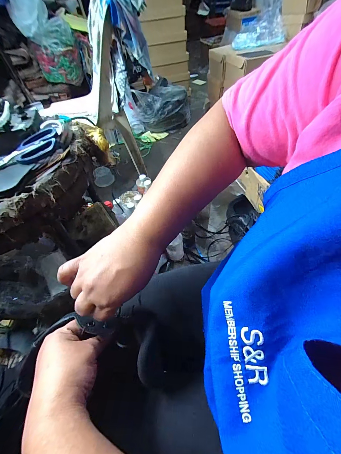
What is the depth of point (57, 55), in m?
1.253
